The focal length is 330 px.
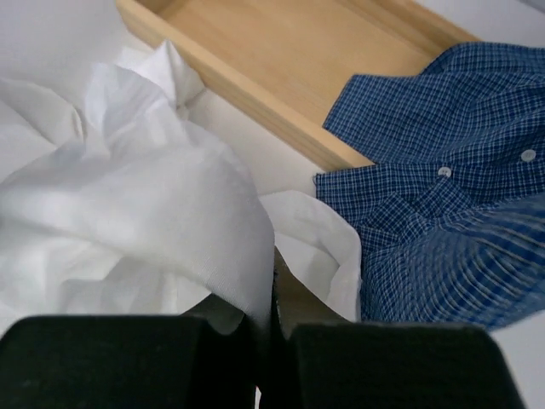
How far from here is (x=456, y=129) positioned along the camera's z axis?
0.390 meters

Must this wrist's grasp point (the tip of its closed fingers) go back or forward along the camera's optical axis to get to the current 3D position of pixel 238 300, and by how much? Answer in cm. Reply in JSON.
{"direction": "back", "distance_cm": 6.3}

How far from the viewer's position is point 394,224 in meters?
0.317

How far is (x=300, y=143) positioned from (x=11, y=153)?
0.345 meters

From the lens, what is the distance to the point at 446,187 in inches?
12.50

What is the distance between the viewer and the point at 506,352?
34.8 centimetres

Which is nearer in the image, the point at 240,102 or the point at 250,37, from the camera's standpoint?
the point at 240,102

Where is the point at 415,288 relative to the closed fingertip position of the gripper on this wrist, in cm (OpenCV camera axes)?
(8.7, 2.7, 4.3)

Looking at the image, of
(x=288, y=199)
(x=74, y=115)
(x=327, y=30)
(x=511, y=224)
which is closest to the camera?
(x=511, y=224)

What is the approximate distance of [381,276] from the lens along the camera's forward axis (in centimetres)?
25.1

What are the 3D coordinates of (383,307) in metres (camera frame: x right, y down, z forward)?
(0.079, 0.071, 0.236)

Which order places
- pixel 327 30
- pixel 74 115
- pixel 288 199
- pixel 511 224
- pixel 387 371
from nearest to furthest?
pixel 387 371
pixel 511 224
pixel 288 199
pixel 74 115
pixel 327 30

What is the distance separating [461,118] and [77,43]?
0.502m

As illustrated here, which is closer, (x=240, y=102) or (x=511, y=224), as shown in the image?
(x=511, y=224)

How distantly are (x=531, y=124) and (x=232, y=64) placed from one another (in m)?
0.340

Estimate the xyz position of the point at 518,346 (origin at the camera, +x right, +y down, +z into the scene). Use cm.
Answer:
(26.1, 14.7, 35.0)

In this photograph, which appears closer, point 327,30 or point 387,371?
point 387,371

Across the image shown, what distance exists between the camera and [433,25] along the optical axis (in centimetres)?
41.0

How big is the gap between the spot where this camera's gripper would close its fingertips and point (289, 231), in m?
0.222

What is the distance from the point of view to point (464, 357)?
1.25 inches

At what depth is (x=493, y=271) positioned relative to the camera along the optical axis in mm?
131

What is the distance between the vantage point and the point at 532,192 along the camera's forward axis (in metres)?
0.326

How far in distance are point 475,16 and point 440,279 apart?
0.488 m

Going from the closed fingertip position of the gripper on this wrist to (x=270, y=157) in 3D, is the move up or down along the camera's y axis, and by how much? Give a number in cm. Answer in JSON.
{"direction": "up", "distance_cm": 8.0}

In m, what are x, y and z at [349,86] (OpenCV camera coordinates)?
(0.098, -0.154, 0.424)

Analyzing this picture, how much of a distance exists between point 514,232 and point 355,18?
1.410ft

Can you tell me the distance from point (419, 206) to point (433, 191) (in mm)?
21
